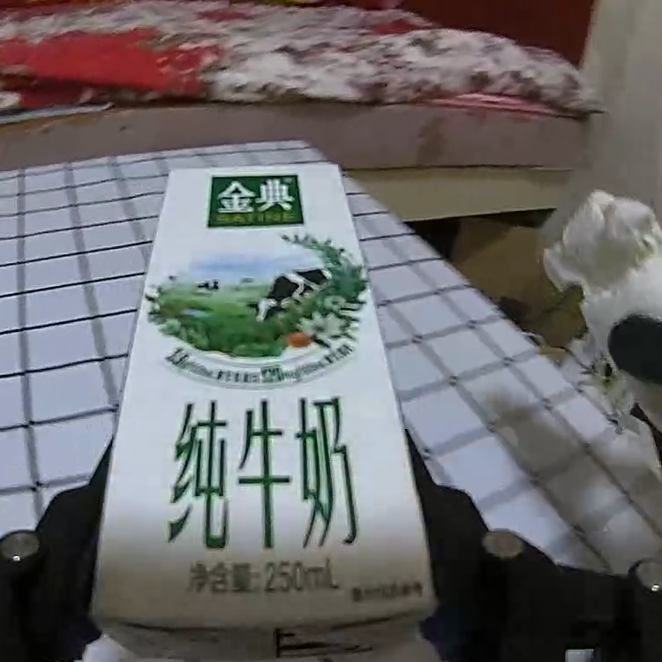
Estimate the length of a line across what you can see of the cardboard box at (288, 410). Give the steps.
True size ≈ 5.0 cm
Endpoints: (119, 418), (397, 406)
Apparent size = √((397 − 119)² + (418 − 406)²) = 278 px
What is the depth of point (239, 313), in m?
0.113
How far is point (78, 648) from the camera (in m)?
0.066
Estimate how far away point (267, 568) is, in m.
0.073
